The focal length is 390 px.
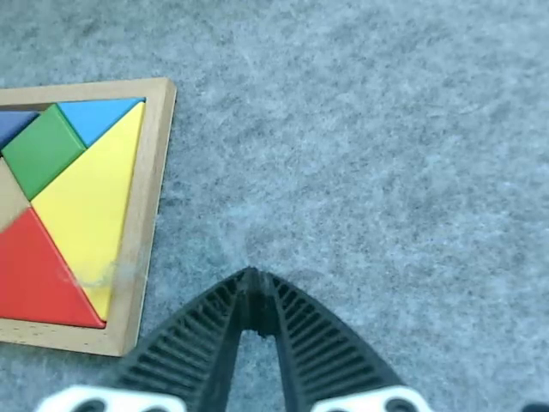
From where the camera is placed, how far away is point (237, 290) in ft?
0.391

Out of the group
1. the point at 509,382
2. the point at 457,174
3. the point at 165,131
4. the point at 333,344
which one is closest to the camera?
the point at 333,344

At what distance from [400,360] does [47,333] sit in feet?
0.453

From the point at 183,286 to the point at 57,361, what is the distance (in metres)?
0.062

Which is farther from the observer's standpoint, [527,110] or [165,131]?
[165,131]

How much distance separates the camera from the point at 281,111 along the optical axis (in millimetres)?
172

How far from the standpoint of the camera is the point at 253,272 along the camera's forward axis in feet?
0.427

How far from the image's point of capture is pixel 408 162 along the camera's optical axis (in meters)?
0.153

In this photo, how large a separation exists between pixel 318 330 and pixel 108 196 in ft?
0.375

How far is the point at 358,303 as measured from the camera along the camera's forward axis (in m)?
0.143

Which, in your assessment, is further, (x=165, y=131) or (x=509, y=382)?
(x=165, y=131)

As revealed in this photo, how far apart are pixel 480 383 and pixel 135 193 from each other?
0.148m

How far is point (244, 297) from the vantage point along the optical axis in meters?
0.117

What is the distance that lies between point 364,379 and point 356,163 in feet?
0.308

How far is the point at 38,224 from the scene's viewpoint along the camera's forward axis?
0.558 ft

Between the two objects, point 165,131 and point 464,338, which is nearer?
point 464,338

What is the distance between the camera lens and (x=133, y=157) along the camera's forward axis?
0.557 feet

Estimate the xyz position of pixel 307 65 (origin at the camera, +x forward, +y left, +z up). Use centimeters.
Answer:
(17.5, -1.0, 6.3)

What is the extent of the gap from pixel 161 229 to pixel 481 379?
5.26 inches

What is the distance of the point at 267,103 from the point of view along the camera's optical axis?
0.571 ft

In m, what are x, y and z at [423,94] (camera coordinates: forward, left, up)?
(0.160, -0.056, 0.046)

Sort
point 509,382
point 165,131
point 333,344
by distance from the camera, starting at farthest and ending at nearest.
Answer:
point 165,131 → point 509,382 → point 333,344

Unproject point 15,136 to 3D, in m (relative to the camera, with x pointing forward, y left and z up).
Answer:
(0.189, 0.133, 0.034)
